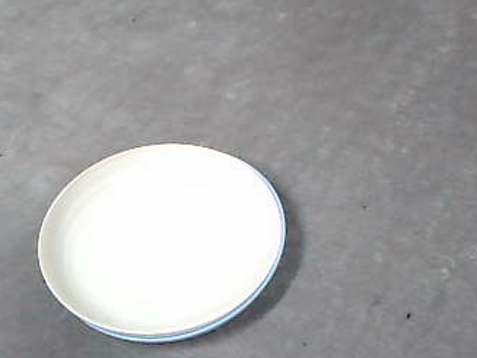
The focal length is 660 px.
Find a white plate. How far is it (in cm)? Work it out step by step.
Position in the image: (162, 240)
Edges: (38, 243), (283, 243)
Apparent size = 283 - 38 = 245 px
Physical size ≈ 21.0 cm
Depth = focal length * physical size / apparent size = 660 * 21.0 / 245 = 56.6 cm
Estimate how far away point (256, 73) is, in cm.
68.1
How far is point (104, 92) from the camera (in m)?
0.712
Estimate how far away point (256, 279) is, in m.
0.517
